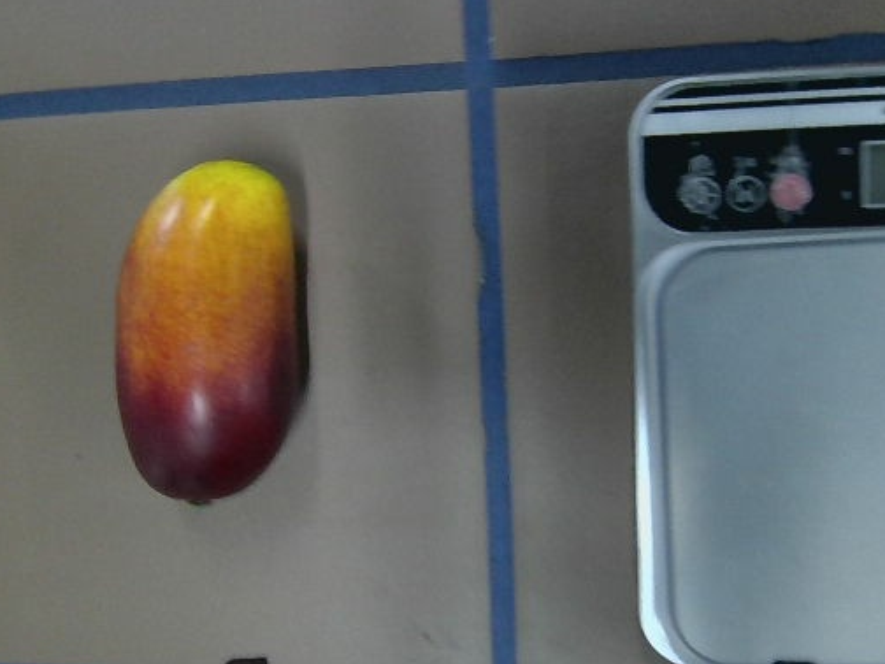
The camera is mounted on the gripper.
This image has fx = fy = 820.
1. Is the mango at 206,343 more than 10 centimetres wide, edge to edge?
No
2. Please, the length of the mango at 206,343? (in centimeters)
12.7 centimetres
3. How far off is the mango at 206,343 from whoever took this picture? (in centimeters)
29.5 centimetres
